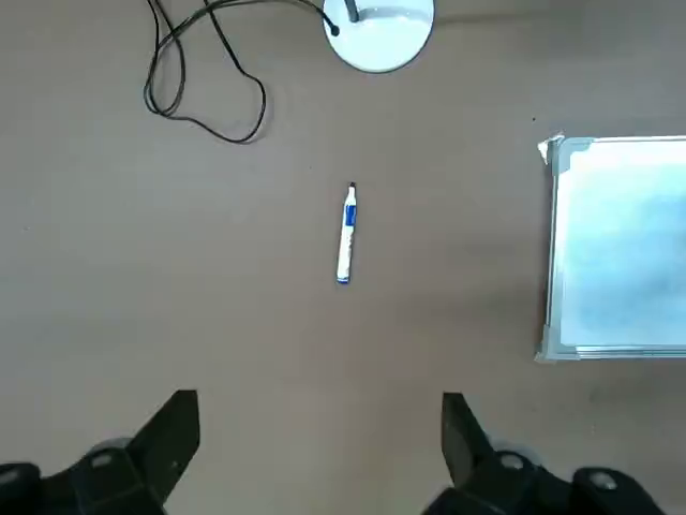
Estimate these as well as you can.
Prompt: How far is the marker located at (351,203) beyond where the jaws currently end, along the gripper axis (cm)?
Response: approx. 41.6 cm

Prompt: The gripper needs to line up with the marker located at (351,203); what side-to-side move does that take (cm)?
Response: right by 0.9 cm

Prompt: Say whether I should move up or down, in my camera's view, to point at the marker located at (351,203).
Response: up

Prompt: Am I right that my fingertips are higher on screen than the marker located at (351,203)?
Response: no

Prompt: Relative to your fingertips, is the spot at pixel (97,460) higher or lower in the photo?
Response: lower

